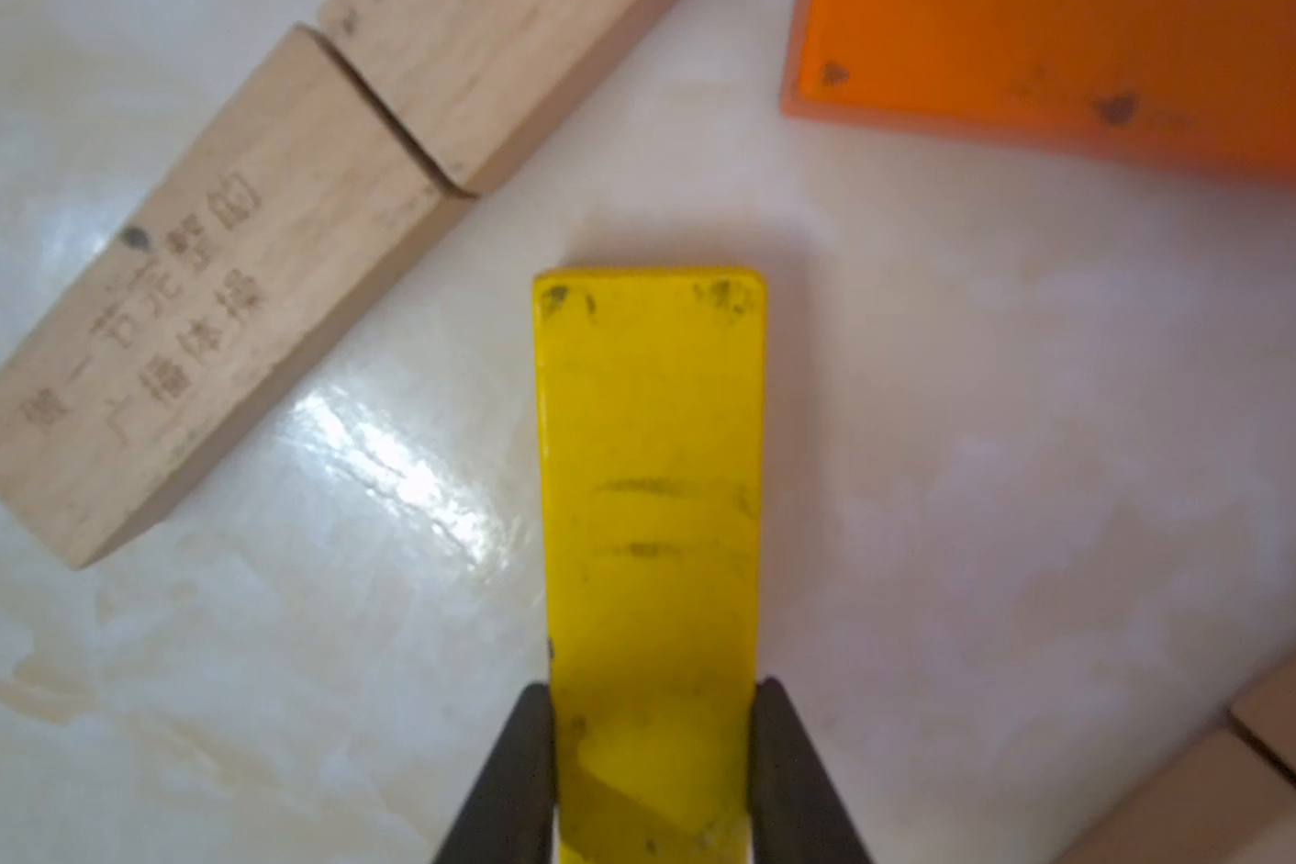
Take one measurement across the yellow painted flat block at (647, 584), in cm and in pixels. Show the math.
Physical size: about 2.9 cm
Opposite edges: (546, 584), (758, 584)
Size in the image = 758 - 546 = 212 px
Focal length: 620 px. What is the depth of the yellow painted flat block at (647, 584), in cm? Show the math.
Distance from the camera = focal length * physical size / size in the image = 620 * 2.9 / 212 = 8.5 cm
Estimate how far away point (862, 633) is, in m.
0.102
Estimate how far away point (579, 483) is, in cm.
8.0
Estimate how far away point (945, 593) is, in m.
0.100
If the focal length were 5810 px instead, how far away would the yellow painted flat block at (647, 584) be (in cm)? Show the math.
Distance from the camera = focal length * physical size / size in the image = 5810 * 2.9 / 212 = 79.5 cm
